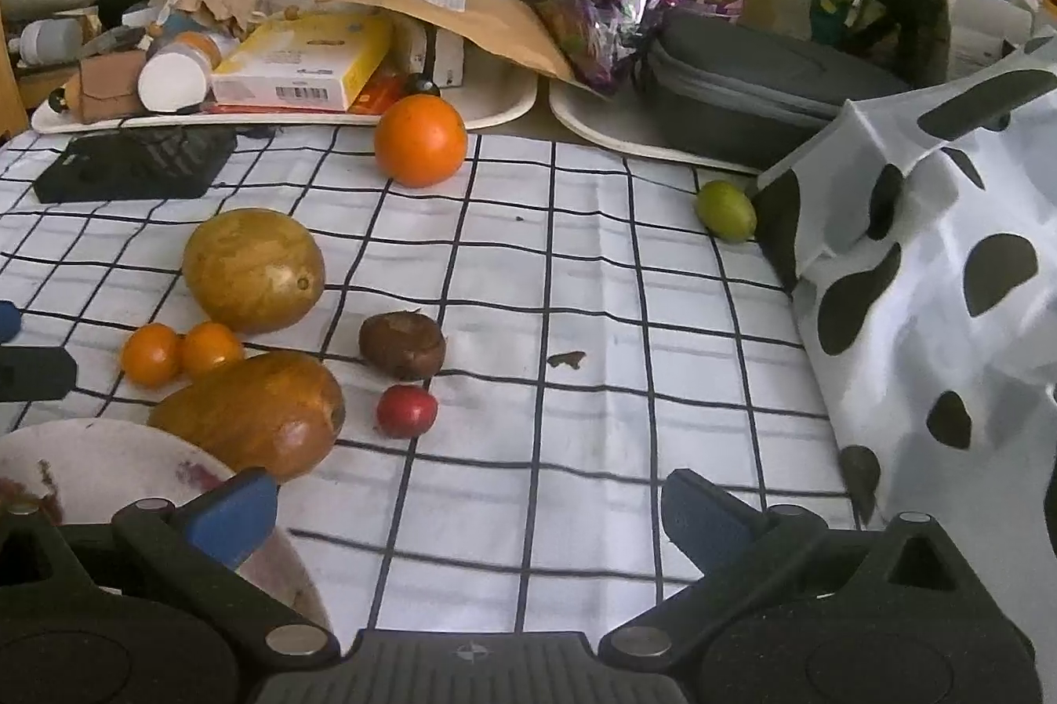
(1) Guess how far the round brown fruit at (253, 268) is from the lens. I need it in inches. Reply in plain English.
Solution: The camera sees the round brown fruit at (253, 268) at a depth of 8.7 inches.
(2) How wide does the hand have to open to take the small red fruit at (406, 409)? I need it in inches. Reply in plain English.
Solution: The width across the small red fruit at (406, 409) works out to 0.9 inches.
